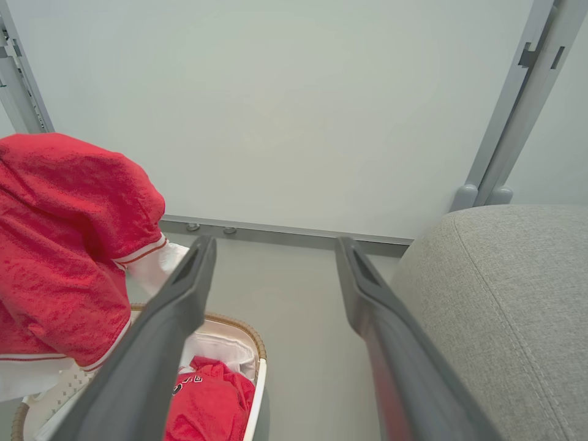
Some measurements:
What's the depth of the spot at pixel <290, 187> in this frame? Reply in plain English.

The scene depth at the spot at pixel <290, 187> is 69.8 centimeters.

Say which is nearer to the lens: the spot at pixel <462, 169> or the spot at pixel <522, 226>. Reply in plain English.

In this photo, of the spot at pixel <462, 169> and the spot at pixel <522, 226>, the one closer to the camera is the spot at pixel <522, 226>.

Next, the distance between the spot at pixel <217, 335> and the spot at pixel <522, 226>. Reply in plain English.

Going straight from the spot at pixel <217, 335> to the spot at pixel <522, 226> covers 42.8 centimeters.

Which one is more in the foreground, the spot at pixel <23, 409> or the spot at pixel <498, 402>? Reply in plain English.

Of the two, the spot at pixel <23, 409> and the spot at pixel <498, 402>, the one nearest the camera is the spot at pixel <498, 402>.

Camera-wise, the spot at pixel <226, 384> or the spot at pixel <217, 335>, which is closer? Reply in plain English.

Comparing how far the spot at pixel <226, 384> and the spot at pixel <217, 335> are from the camera, the nearer is the spot at pixel <226, 384>.

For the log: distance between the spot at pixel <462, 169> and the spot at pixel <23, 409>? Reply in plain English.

The Euclidean distance from the spot at pixel <462, 169> to the spot at pixel <23, 409> measures 81.1 centimeters.

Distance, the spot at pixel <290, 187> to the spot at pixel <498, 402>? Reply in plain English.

The Euclidean distance from the spot at pixel <290, 187> to the spot at pixel <498, 402> measures 53.5 centimeters.

